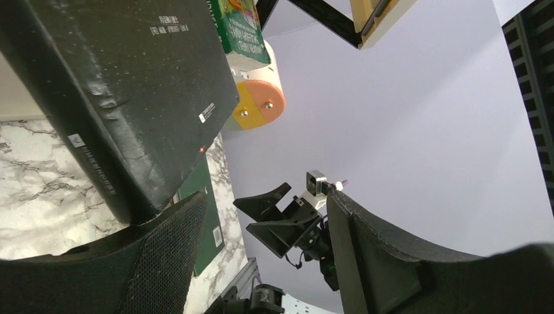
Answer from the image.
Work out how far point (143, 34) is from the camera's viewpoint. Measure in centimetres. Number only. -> 11.9
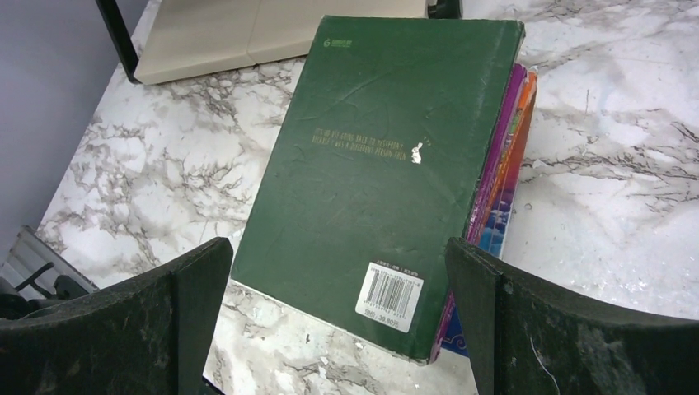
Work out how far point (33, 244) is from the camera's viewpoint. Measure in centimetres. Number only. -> 61.0
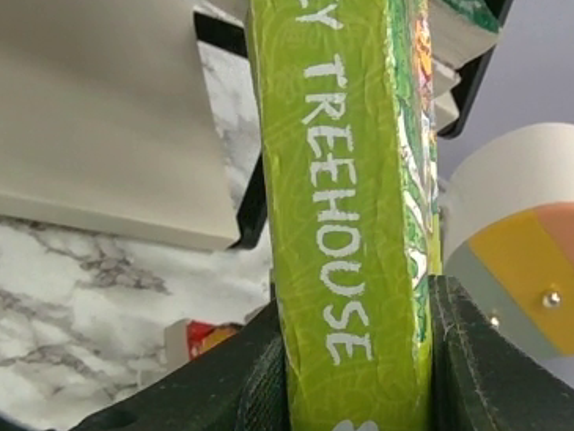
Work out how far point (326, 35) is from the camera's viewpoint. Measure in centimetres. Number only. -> 10.0
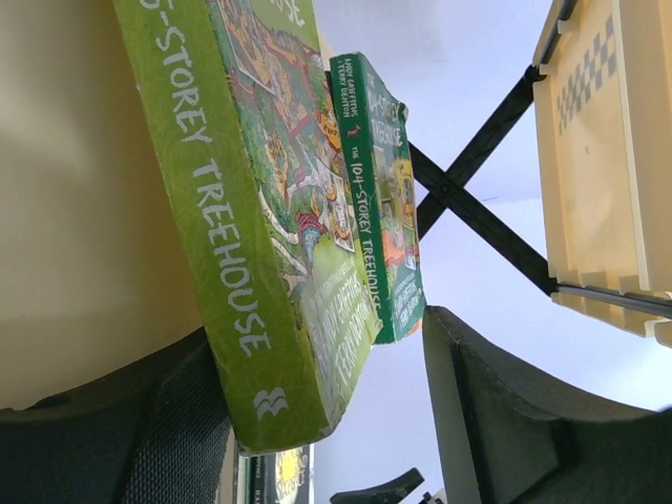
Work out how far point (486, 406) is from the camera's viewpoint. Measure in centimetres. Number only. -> 7.7
